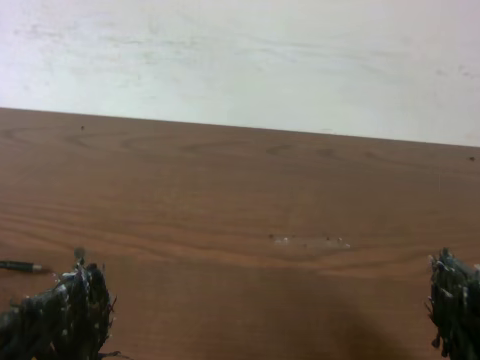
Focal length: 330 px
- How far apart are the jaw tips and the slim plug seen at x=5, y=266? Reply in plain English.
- Around 0.319 m, I'd say.
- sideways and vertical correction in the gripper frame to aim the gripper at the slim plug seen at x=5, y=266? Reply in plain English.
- It's 0.241 m left and 0.128 m down.
